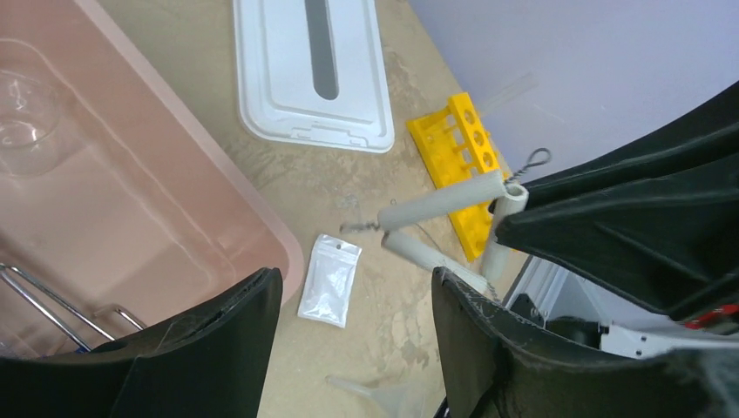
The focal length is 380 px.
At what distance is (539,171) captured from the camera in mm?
691

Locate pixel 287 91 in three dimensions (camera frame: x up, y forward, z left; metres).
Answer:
(0.143, 0.442, 0.104)

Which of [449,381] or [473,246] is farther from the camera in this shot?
[473,246]

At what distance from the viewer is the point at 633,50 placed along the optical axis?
51.1 cm

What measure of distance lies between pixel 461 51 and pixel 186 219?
0.539m

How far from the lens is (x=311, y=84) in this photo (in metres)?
0.464

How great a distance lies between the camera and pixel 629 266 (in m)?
0.151

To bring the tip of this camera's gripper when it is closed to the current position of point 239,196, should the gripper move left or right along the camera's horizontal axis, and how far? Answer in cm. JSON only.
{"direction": "left", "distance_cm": 8.3}

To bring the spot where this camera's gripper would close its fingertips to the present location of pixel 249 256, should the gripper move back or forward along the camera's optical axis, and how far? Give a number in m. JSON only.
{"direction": "forward", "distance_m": 0.149}

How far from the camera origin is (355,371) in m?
0.426

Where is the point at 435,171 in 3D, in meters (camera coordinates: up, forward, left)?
(0.062, 0.564, -0.090)

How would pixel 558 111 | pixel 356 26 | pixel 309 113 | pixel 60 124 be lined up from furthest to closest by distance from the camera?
pixel 558 111 > pixel 356 26 > pixel 309 113 > pixel 60 124

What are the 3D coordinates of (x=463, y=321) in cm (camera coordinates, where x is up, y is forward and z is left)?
(-2.8, 9.5, -2.2)

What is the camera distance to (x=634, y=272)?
0.152 meters

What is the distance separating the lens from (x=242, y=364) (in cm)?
10.2

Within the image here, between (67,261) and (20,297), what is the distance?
0.036 metres

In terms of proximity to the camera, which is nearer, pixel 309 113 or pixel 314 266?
pixel 314 266

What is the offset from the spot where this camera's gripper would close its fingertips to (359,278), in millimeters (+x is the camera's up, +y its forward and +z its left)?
(-55, 310, 11)

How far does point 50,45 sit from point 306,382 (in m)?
0.362

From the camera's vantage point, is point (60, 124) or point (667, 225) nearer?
point (667, 225)

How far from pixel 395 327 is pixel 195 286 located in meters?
0.242

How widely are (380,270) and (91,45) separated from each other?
0.355m

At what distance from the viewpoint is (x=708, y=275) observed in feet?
0.456

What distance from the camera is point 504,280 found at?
620 millimetres

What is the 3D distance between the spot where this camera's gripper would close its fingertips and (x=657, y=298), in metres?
0.124

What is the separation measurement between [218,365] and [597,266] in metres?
0.146

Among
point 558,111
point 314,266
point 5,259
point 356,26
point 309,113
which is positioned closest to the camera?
point 5,259
